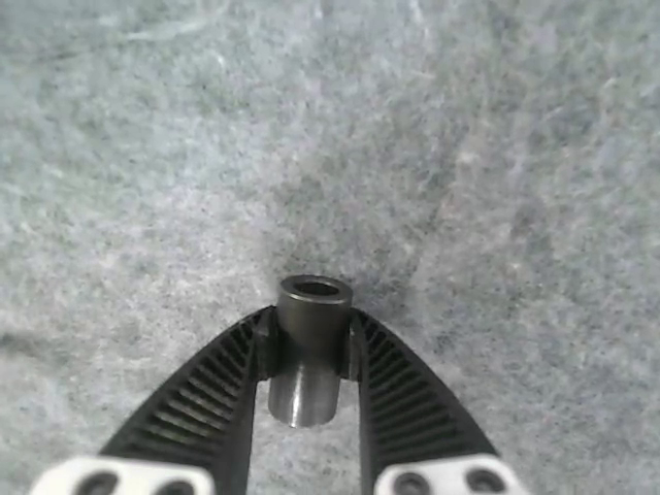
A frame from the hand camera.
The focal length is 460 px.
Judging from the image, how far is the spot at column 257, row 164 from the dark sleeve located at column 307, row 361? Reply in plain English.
The direct distance between the spot at column 257, row 164 and the dark sleeve located at column 307, row 361 works out to 50 mm.
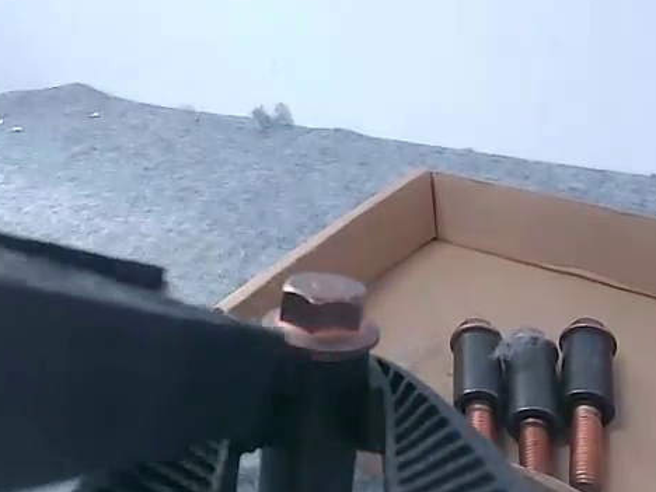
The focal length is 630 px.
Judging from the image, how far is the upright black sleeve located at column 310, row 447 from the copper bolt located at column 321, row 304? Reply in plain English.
The direct distance between the upright black sleeve located at column 310, row 447 and the copper bolt located at column 321, row 304 works out to 26 mm.
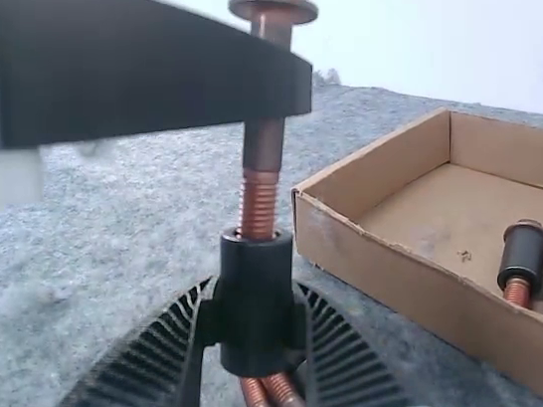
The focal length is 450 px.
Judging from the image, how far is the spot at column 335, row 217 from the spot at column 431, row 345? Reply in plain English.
The direct distance between the spot at column 335, row 217 and the spot at column 431, row 345 works out to 66 mm.
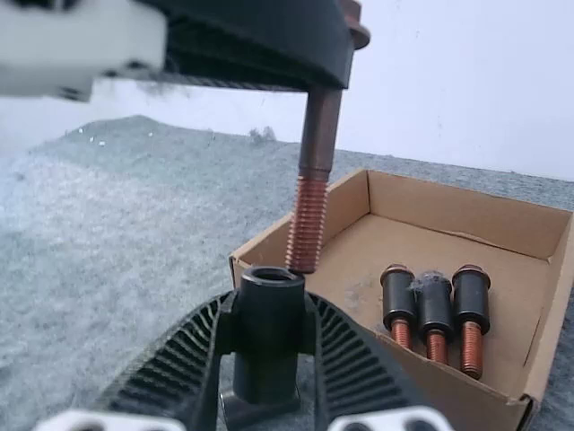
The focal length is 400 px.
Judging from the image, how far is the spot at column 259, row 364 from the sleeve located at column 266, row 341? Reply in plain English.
The direct distance between the spot at column 259, row 364 and the sleeve located at column 266, row 341 works out to 7 mm.
